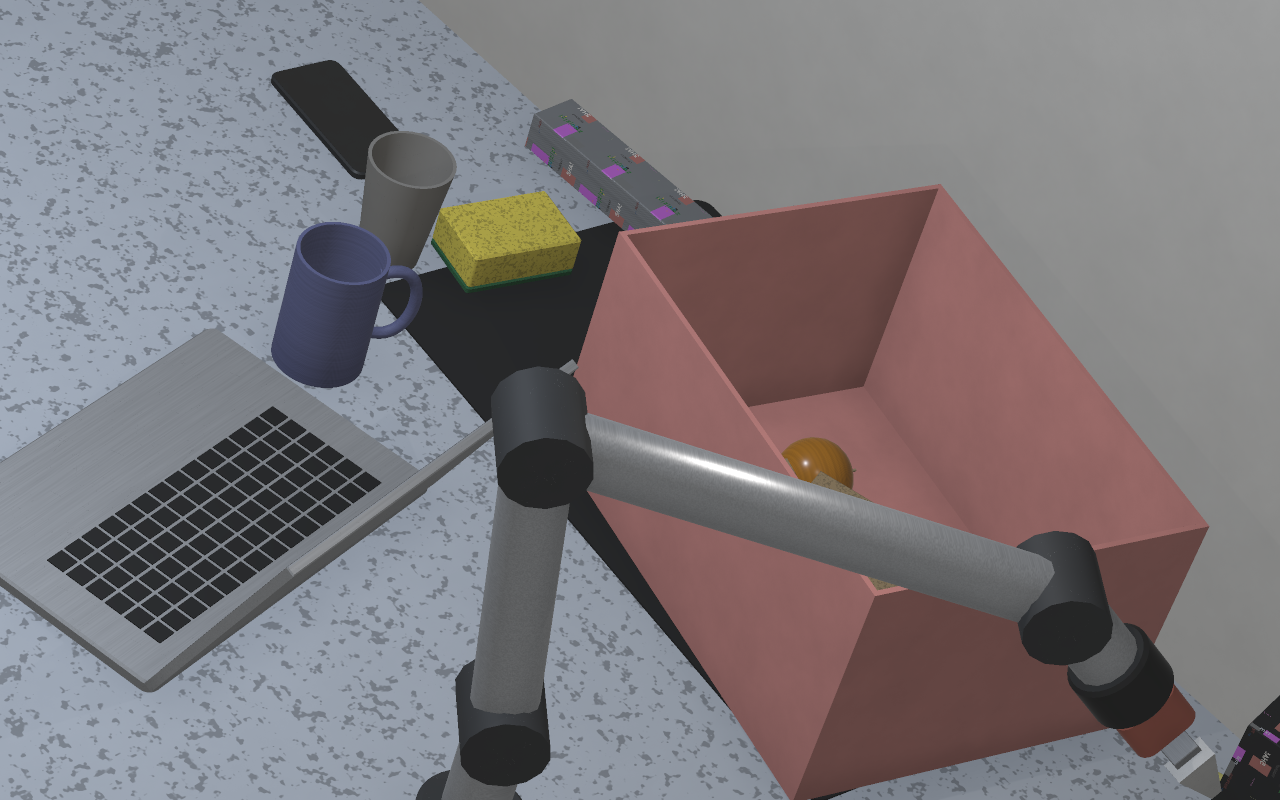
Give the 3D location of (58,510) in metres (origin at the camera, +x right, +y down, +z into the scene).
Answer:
(-0.434, 0.083, 2.975)

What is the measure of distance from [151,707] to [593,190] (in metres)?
0.750

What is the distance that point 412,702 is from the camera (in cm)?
293.4

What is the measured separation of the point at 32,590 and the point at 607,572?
0.456m

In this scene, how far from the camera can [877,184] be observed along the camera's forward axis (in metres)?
3.740

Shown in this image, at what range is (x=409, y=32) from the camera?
354.7 cm

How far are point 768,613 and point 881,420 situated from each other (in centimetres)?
40.2

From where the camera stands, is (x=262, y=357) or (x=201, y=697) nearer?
(x=201, y=697)

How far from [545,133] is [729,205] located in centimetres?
49.7

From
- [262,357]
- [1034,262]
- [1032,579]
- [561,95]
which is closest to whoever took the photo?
[1032,579]

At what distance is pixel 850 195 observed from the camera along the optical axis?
3.772 meters

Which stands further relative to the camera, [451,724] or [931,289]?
[931,289]

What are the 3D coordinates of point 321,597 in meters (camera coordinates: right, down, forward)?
(-0.239, 0.148, 2.992)

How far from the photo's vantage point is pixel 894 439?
10.779 ft

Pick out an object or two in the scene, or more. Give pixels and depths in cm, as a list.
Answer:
- sponge [505,241]: 329.4 cm
- laptop [193,506]: 301.2 cm

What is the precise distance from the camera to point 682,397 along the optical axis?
299.9cm

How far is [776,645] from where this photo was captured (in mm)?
2935

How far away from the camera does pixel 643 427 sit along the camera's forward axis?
10.031ft
